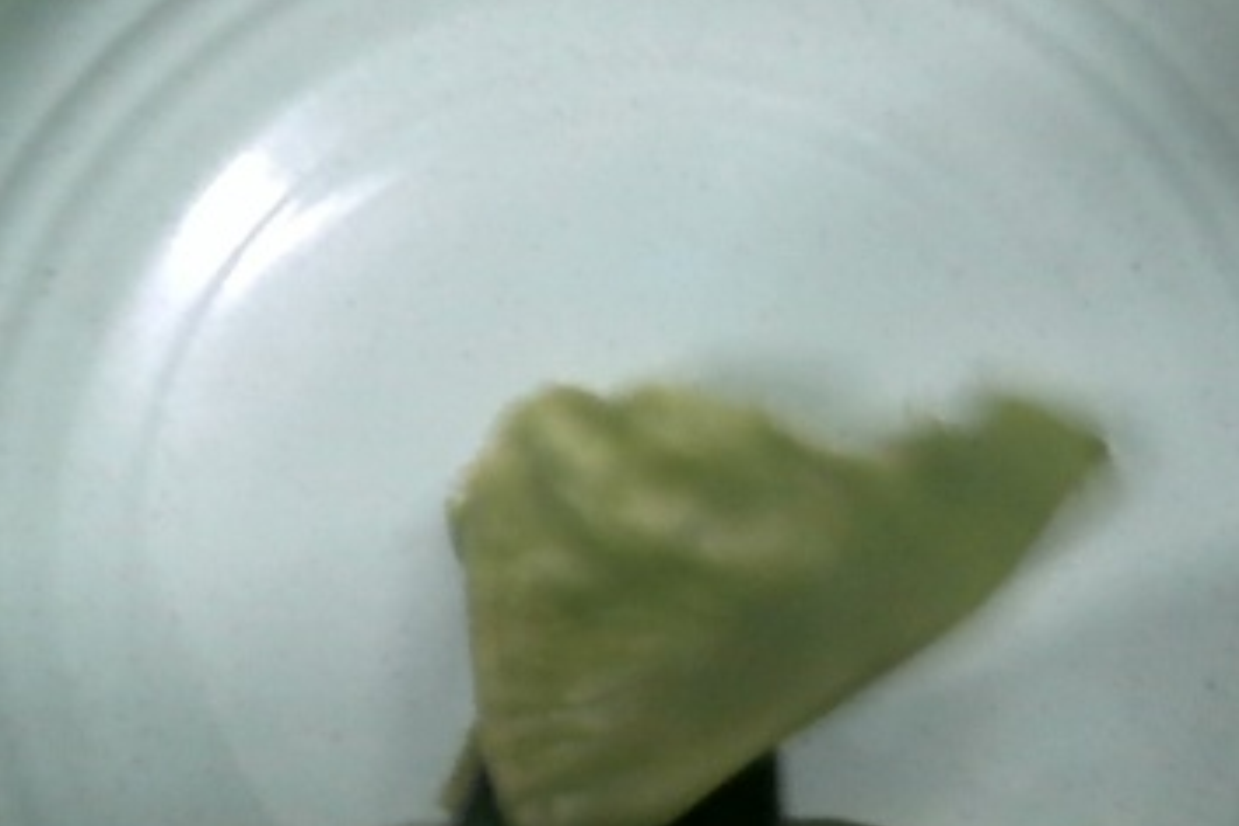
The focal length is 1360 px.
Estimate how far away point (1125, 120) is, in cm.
14.7
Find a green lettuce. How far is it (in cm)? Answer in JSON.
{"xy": [722, 589], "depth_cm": 13.6}
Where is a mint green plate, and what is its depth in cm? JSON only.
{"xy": [652, 12], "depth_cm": 15.2}
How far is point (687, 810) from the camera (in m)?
0.128
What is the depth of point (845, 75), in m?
0.151
